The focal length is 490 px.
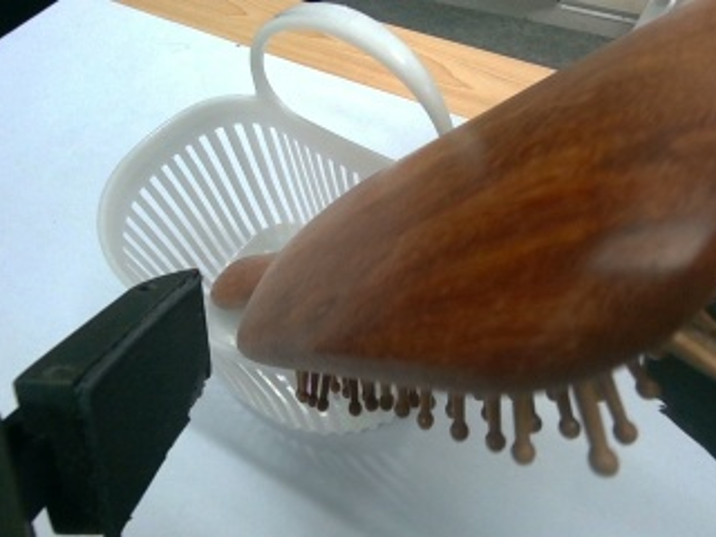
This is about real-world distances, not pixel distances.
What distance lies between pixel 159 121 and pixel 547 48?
4.120 ft

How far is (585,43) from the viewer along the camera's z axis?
1299 mm

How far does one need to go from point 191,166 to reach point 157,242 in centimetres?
3.5

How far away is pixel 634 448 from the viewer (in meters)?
0.201

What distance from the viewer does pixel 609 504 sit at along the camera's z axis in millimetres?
192

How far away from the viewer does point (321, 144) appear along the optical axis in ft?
0.634

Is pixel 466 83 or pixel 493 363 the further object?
pixel 466 83

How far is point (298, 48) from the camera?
1.299 ft

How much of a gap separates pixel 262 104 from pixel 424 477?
0.168m

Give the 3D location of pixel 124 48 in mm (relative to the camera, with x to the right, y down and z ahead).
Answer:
(-189, -179, 400)

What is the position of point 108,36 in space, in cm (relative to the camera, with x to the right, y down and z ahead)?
(-20.7, -19.2, 41.1)

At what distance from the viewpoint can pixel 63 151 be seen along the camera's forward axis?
13.43 inches

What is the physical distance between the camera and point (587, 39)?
1310 millimetres

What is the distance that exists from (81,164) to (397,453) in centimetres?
27.9

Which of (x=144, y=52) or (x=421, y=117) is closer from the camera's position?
(x=421, y=117)

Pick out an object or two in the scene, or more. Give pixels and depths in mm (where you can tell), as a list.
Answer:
- wooden hairbrush (542, 213)
- white basket (184, 189): 212 mm

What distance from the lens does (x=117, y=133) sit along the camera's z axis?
34.5cm

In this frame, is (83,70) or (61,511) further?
(83,70)
